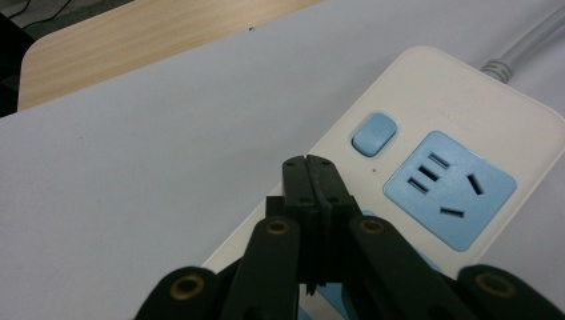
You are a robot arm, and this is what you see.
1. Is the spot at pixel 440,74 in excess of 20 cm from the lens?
no
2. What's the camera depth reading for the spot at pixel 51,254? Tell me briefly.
Somewhere near 15.6 cm.
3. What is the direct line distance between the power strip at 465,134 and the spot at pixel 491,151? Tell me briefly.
Just about 1.0 cm.
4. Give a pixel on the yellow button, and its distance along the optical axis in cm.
I don't see a yellow button.
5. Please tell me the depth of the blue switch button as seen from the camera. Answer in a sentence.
The camera is 11.4 cm from the blue switch button.
